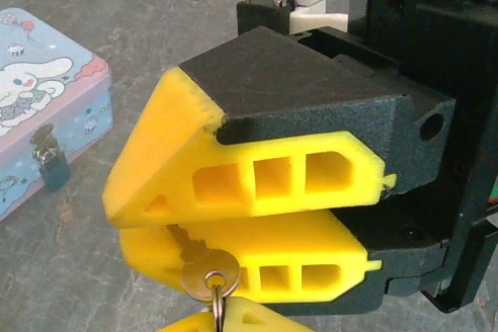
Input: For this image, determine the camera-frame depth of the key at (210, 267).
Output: 97 mm
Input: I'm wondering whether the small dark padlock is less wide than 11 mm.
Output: Nope
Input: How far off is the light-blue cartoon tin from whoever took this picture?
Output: 307 mm
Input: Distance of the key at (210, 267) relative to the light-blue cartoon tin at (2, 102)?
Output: 277 mm
